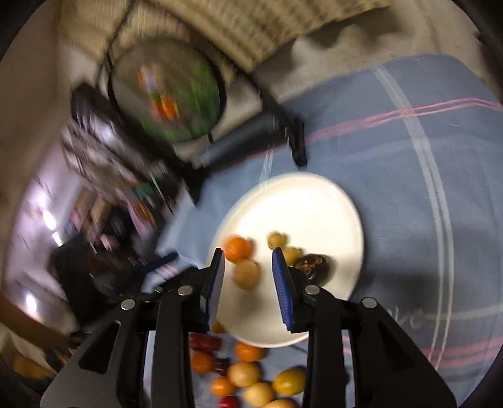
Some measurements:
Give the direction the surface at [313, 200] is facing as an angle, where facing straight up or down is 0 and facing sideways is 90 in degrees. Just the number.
23

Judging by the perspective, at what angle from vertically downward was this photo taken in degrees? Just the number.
54

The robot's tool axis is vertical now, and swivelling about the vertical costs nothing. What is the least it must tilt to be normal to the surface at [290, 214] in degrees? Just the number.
5

